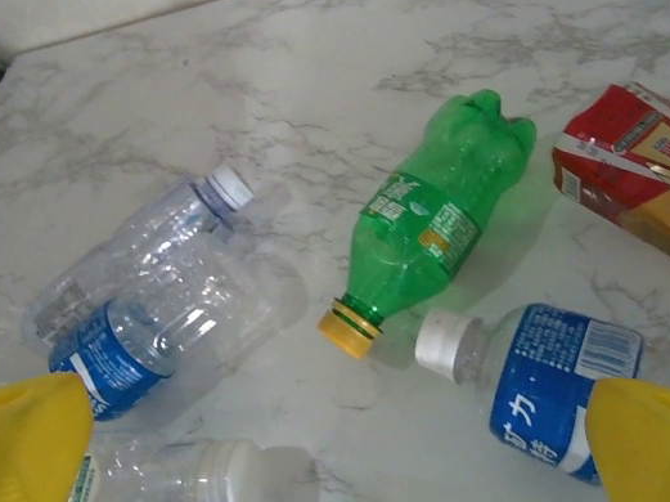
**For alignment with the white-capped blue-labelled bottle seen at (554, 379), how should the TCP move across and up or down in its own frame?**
8.2 centimetres right and 6.7 centimetres down

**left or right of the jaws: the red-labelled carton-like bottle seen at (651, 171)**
right

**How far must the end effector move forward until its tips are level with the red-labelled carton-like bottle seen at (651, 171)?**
14.3 centimetres

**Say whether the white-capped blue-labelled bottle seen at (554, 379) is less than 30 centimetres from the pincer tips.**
yes

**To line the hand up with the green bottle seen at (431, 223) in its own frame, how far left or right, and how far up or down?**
4.6 centimetres right and 4.2 centimetres down

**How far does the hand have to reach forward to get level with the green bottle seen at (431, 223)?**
15.9 centimetres

